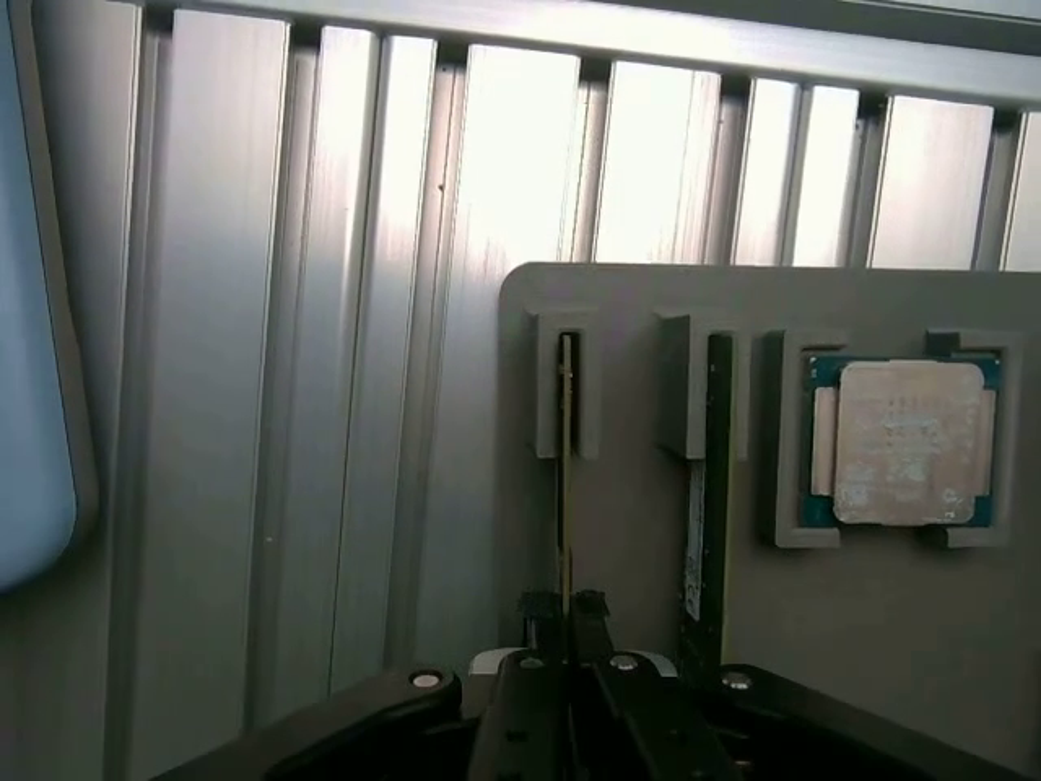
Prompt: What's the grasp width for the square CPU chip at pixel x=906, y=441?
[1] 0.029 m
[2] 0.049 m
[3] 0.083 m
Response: [2]

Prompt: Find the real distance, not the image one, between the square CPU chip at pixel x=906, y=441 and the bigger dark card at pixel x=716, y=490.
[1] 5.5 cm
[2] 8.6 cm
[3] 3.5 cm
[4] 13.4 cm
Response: [1]

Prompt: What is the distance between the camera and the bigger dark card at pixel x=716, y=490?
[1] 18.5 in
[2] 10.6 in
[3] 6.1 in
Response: [3]

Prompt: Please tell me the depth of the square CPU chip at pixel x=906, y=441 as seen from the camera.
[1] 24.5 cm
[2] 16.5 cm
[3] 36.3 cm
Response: [2]

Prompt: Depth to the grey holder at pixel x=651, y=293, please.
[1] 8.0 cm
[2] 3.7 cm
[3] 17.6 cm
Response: [3]

